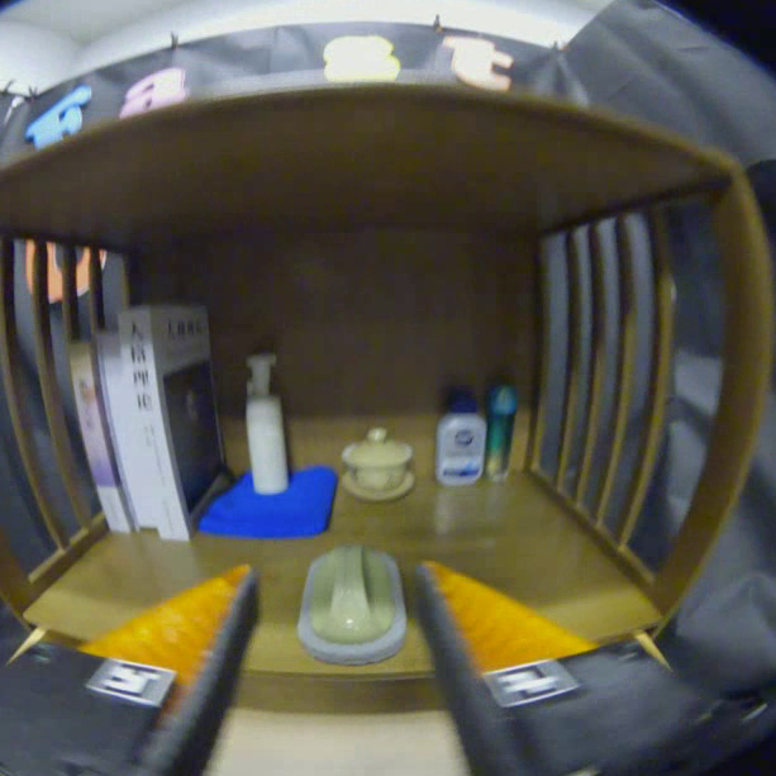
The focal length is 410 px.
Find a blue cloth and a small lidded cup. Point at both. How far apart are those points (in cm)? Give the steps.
Blue cloth: at (274, 506), depth ≈ 43.3 cm
Small lidded cup: at (377, 462), depth ≈ 45.7 cm
Difference in the image plane ≈ 12.7 cm
Depth difference = 45.7 - 43.3 = 2.4 cm
Straight-line distance = sqrt(difference in the image plane^2 + depth difference^2) = sqrt(12.7^2 + 2.4^2) = 12.9 cm
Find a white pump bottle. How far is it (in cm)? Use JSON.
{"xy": [266, 424], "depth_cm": 48.1}
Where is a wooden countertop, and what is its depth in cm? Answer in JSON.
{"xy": [524, 557], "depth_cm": 33.6}
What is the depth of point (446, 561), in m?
0.346
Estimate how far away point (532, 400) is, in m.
0.509
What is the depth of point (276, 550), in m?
0.378
